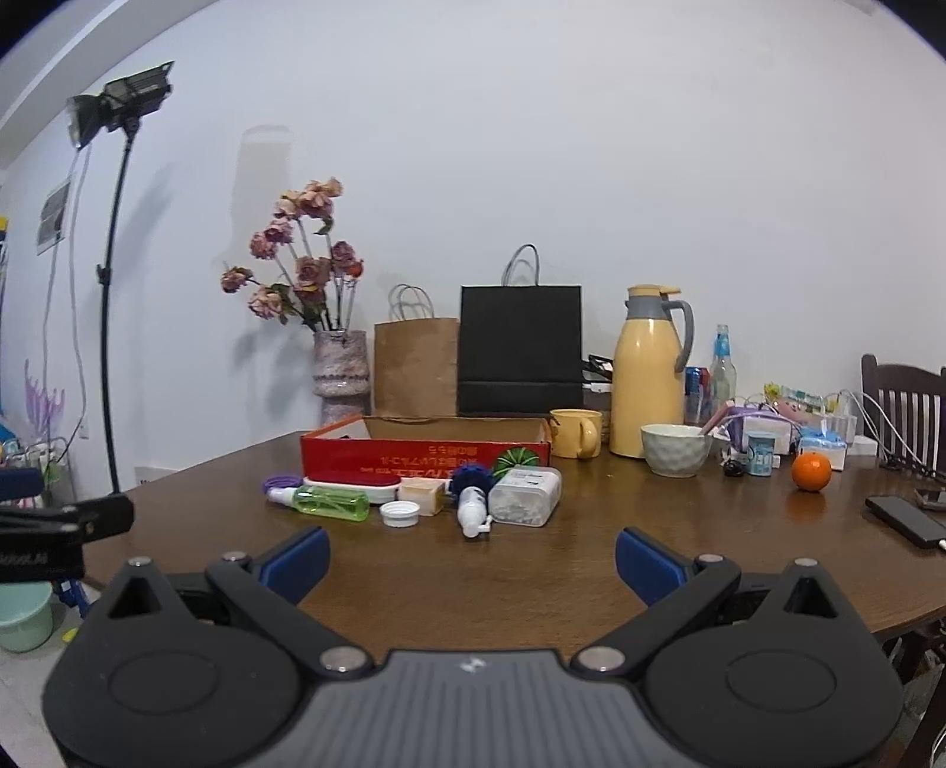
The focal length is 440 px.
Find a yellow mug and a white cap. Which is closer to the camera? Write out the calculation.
Yellow mug: pixel (575, 432), depth ≈ 74.1 cm
White cap: pixel (399, 514), depth ≈ 43.9 cm
Depths: 43.9 < 74.1
Closer to the camera: white cap
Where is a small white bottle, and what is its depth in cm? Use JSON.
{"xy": [471, 511], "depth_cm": 42.9}
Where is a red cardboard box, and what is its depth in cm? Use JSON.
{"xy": [426, 452], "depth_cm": 53.9}
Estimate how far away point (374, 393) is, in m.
1.00
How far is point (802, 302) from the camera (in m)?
0.85
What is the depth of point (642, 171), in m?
0.87
